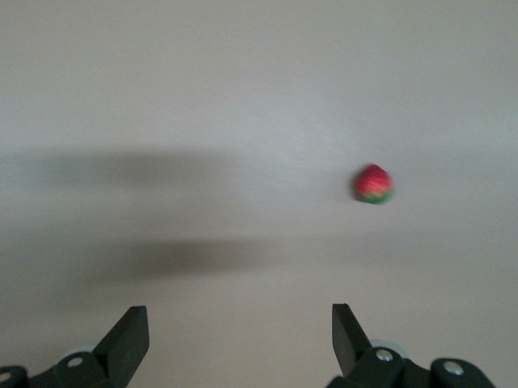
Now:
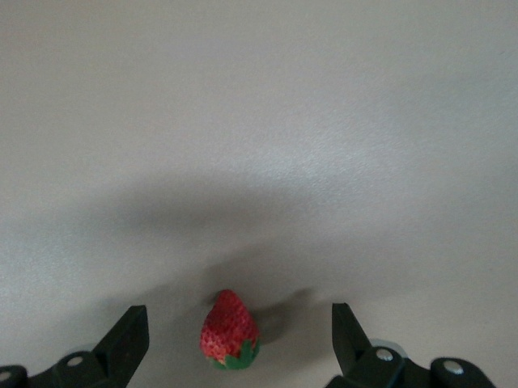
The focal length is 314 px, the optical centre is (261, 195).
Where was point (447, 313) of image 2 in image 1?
[474, 215]
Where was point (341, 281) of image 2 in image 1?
[431, 179]
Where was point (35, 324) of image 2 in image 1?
[263, 143]
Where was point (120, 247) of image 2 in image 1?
[326, 116]
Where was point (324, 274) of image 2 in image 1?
[425, 172]
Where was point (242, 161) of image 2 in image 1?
[408, 93]
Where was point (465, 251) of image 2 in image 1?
[495, 186]
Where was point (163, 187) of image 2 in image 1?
[362, 91]
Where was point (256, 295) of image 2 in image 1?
[387, 171]
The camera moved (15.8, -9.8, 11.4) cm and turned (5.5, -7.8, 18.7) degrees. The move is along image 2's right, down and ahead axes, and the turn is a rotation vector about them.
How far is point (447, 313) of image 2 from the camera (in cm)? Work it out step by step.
Same point in image 1: (474, 215)
Lens distortion: small
With the camera's turn undone = (474, 215) rotated by (-5.5, 7.8, -18.7) degrees = (542, 164)
Parallax in y = 164 - 313 = -149 px
Pixels from centre = 164 - 195 = -31 px
Depth = (focal length · move down - pixels from centre · move ahead) / parallax = (314 · (-9.8) - (-31) · 11.4) / (-149) = (-3077.2 - (-353.4)) / (-149) = -2723.8 / (-149) = 18.3 cm
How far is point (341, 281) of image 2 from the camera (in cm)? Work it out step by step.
Same point in image 1: (431, 179)
Lens distortion: small
With the camera's turn undone = (431, 179) rotated by (-5.5, 7.8, -18.7) degrees = (478, 143)
Parallax in y = 143 - 281 = -138 px
Pixels from centre = 143 - 195 = -52 px
Depth = (focal length · move down - pixels from centre · move ahead) / parallax = (314 · (-9.8) - (-52) · 11.4) / (-138) = (-3077.2 - (-592.8)) / (-138) = -2484.4 / (-138) = 18.0 cm
